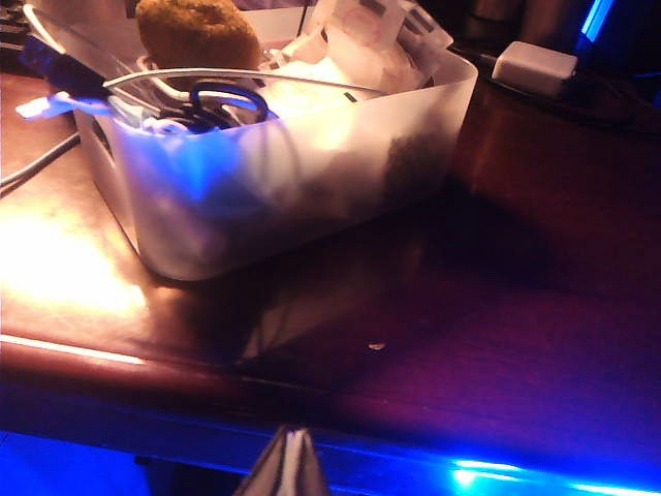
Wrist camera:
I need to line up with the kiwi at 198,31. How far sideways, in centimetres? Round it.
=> 7 centimetres to the left
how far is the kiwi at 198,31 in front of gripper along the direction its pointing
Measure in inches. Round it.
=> ~8 inches
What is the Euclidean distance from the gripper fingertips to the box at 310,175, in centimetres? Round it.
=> ~17 centimetres
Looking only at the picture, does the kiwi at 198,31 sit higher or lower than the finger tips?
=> higher
